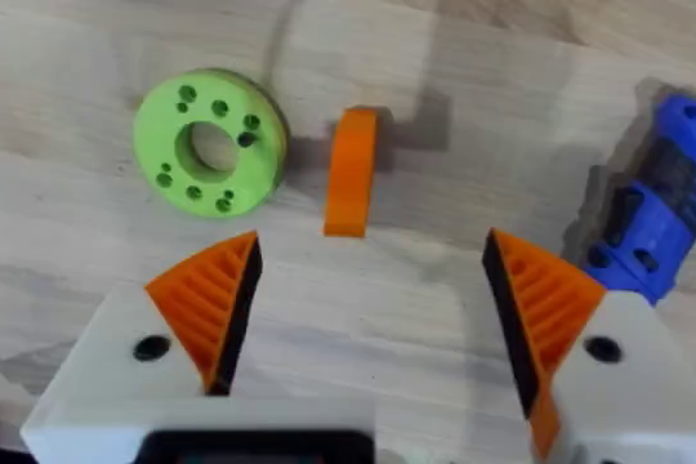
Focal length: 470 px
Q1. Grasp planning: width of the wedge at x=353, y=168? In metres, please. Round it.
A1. I'd estimate 0.02 m.

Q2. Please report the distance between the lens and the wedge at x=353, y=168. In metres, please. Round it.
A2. About 0.23 m from the camera.

